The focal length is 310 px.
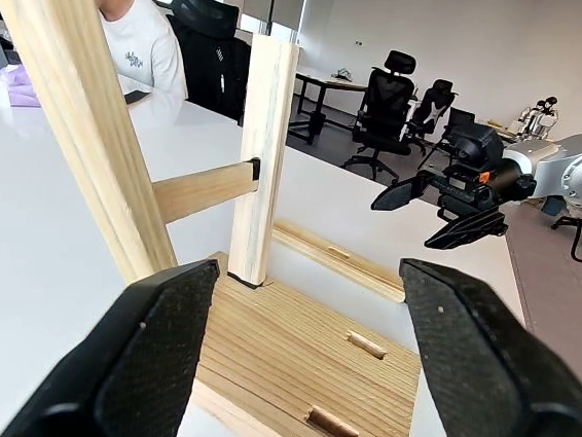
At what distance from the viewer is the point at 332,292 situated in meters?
0.374

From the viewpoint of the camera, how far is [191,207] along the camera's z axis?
0.695ft

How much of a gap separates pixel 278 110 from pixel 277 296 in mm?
172

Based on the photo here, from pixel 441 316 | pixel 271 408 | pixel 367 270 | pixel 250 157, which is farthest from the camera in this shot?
pixel 367 270

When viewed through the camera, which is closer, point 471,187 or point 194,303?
point 194,303

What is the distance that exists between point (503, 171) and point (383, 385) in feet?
0.796

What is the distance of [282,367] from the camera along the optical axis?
9.25 inches

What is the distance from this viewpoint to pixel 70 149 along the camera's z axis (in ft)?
0.497

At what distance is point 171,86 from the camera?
45.35 inches

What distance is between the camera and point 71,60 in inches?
4.95

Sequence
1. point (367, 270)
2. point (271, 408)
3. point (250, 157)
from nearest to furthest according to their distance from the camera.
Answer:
point (271, 408) < point (250, 157) < point (367, 270)

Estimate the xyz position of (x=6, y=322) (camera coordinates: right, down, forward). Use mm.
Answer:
(-227, 83, 247)

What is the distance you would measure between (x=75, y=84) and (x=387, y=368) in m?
0.278

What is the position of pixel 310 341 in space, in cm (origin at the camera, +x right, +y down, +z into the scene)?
(1.7, 10.8, 26.4)

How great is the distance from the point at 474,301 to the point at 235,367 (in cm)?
20.4

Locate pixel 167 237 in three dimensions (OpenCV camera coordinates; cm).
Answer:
(-7.4, 1.1, 18.8)

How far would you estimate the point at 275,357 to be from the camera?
0.793ft

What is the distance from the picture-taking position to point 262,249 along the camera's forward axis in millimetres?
298

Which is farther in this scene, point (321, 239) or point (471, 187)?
point (321, 239)

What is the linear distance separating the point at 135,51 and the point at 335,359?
48.01 inches

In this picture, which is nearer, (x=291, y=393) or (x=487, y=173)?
(x=291, y=393)

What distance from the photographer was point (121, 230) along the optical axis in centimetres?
17.0

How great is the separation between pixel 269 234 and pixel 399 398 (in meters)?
0.178
